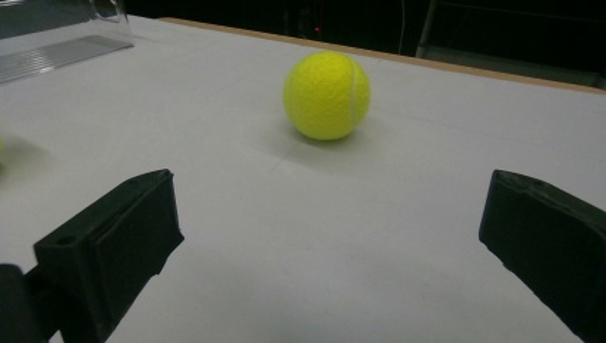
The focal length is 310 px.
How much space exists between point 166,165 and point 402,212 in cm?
16.4

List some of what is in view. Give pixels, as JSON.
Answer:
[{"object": "clear tray", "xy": [49, 33]}]

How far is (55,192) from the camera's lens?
19.6 centimetres

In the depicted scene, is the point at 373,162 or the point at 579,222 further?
the point at 373,162

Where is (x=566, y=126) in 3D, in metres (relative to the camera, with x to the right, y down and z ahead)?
(0.245, -0.042, 0.286)

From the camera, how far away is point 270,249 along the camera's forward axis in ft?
0.548

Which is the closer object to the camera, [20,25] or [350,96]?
[350,96]

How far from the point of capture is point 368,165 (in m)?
0.229

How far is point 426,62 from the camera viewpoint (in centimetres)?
43.3

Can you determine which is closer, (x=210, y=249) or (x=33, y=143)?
(x=210, y=249)

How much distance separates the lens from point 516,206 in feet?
0.255

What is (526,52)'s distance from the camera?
4.209ft

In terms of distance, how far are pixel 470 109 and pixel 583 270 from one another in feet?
0.919

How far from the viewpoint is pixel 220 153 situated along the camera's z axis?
0.773 feet

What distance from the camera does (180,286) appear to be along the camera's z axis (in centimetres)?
14.8

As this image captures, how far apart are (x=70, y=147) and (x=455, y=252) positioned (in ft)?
0.904

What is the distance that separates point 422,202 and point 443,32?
1.457 metres

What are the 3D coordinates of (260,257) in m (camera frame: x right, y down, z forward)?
(-0.022, 0.045, 0.163)
